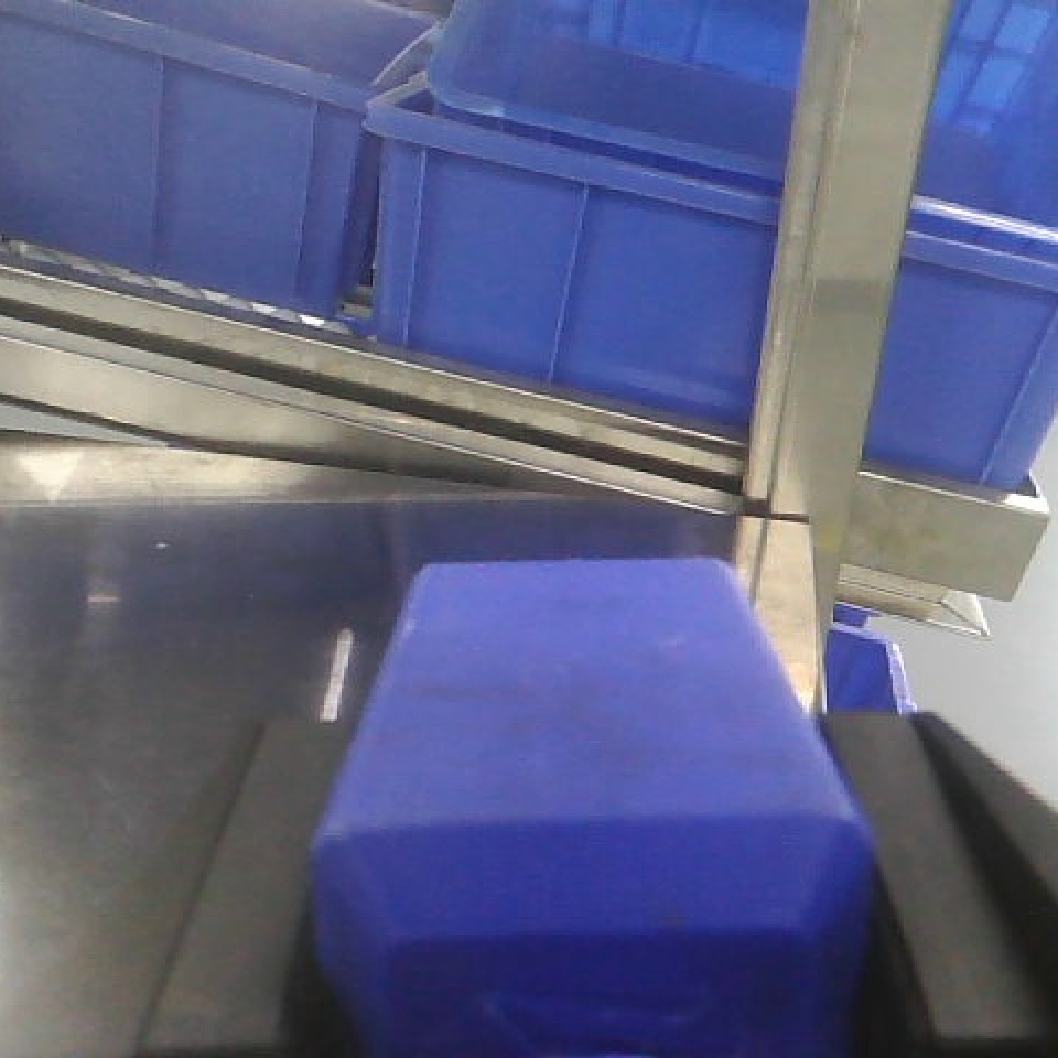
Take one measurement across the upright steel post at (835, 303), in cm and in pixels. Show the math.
Actual size ≈ 6.6 cm
Edge pixels: (771, 291), (888, 314)
Size in pixels = √((888 - 771)² + (314 - 291)²) = 119 px
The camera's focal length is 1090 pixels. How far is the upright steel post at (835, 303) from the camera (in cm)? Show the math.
Depth = focal length · actual size / size in pixels = 1090 · 6.6 / 119 = 60.5 cm
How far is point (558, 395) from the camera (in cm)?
73.0
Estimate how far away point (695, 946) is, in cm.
7.7
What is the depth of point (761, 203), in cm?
67.0
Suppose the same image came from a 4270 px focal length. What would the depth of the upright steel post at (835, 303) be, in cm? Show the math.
Depth = focal length · actual size / size in pixels = 4270 · 6.6 / 119 = 236.8 cm
